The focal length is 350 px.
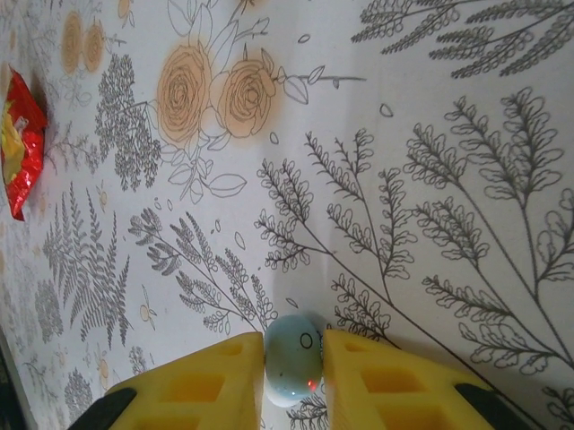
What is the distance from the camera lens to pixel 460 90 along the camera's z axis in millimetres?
74

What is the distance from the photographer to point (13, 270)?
356mm

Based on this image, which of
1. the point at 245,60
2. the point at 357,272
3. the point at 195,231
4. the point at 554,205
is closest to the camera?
the point at 554,205

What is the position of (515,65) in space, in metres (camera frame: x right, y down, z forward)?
(0.044, -0.029, 0.067)

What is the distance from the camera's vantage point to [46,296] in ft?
0.923

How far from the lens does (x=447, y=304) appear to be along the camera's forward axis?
7.6 centimetres

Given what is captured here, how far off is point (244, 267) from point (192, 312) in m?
0.039

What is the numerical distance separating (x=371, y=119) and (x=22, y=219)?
0.327 meters

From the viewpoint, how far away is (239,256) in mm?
122

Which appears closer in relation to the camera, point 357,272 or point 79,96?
point 357,272

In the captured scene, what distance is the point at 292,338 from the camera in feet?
0.310

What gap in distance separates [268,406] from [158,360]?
7.2 centimetres

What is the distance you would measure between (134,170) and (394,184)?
0.450 feet

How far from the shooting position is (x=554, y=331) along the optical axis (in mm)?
64

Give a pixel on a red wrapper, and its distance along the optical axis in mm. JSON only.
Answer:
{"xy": [18, 134], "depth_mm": 271}

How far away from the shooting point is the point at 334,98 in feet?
0.311

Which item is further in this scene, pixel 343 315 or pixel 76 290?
pixel 76 290

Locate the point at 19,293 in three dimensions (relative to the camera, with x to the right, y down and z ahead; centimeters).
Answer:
(-26.8, 7.8, 34.3)
